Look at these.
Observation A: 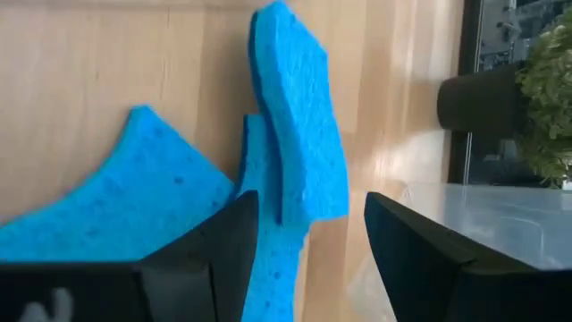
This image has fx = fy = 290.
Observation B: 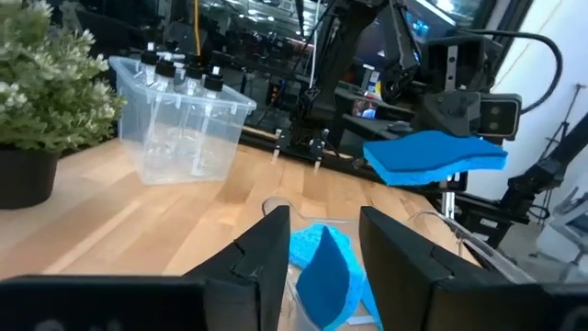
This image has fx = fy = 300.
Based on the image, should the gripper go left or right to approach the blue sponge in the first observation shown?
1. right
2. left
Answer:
2
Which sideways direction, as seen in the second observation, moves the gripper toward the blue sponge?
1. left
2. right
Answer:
2
